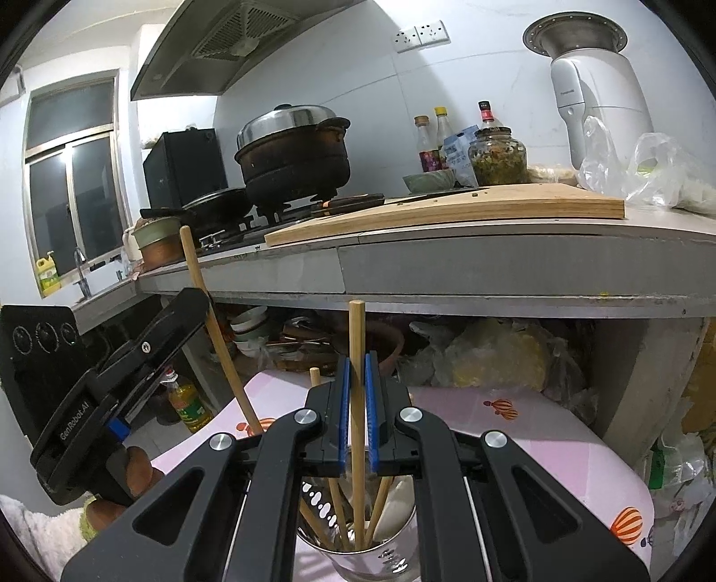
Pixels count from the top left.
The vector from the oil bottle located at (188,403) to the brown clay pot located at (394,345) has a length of 1.003m.
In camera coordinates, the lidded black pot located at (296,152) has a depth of 0.523m.
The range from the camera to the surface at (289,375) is 0.568m.
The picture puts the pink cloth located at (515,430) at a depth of 0.318m.
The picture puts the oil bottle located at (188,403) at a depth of 1.028m.
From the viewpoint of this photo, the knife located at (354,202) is 0.394m away.
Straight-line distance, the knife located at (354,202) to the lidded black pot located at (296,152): 0.245m.
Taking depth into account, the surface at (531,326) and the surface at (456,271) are 0.316m apart.
